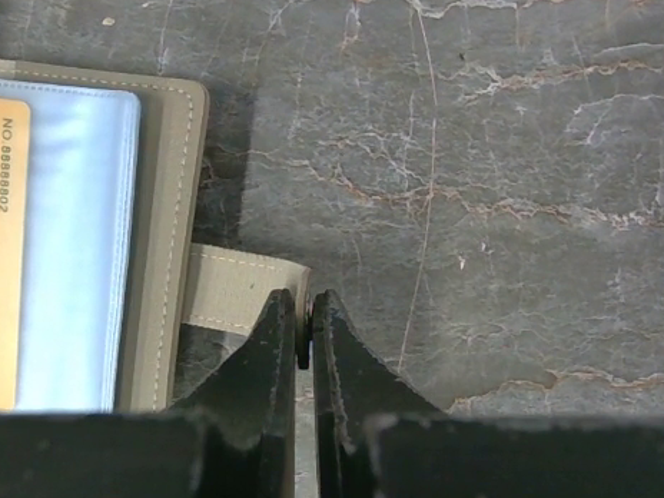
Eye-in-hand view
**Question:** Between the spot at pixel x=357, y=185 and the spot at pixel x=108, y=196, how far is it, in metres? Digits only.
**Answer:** 0.067

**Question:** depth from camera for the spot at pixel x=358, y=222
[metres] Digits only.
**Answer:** 0.176

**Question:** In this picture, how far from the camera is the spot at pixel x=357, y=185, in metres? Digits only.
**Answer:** 0.175

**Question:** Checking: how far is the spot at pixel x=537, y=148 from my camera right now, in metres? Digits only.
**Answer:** 0.172

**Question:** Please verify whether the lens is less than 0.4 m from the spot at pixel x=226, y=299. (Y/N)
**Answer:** Y.

